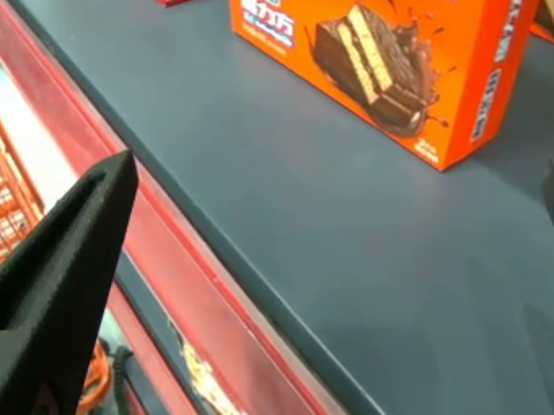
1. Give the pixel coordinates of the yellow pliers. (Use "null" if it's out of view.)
null
2. Give me the range from the camera to the orange cake box near 398,8. Use a full sentence. (Use "null" if it's out of view.)
The distance between the lens and the orange cake box near 398,8 is 8.1 inches.
